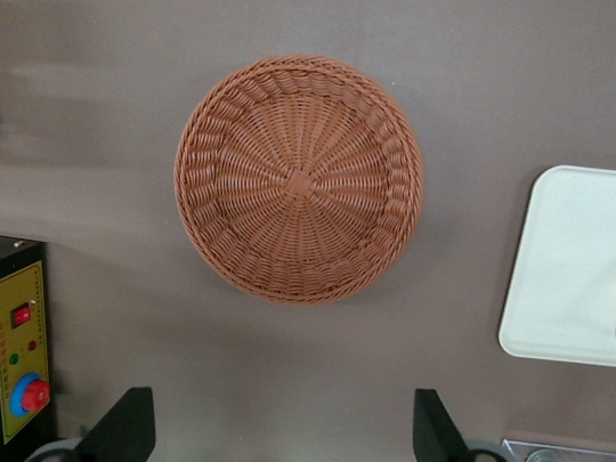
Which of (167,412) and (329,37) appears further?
(167,412)

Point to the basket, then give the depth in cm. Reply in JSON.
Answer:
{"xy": [300, 180], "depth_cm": 55.9}

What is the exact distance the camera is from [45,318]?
2.099ft

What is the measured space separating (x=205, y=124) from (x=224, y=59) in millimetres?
89

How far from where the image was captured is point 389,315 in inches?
24.03

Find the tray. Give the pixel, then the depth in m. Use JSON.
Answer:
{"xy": [567, 269], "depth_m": 0.574}

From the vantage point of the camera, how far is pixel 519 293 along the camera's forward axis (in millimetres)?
587

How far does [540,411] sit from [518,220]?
0.967ft

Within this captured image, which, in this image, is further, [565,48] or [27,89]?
[27,89]

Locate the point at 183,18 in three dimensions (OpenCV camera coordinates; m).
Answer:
(-0.148, -0.252, 0.541)

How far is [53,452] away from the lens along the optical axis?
0.108 m

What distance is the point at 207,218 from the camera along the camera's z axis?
1.851 feet

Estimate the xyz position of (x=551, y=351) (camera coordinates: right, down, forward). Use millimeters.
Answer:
(342, 170, 601)

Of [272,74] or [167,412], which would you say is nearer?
[272,74]

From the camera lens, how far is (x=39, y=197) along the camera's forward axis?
1.998 feet

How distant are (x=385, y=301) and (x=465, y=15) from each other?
366 millimetres

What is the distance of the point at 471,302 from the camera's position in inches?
23.51

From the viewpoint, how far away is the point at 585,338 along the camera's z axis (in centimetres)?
59.4

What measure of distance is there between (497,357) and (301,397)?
0.956 feet
